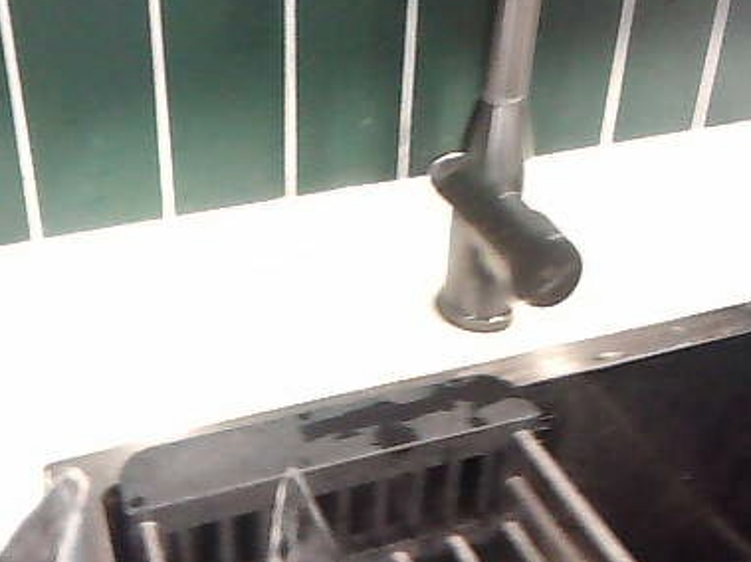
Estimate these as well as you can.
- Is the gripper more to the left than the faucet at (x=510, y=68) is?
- Yes.
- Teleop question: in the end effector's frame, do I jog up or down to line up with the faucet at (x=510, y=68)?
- Down.
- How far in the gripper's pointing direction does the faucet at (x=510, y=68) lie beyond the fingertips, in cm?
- 36.4 cm.
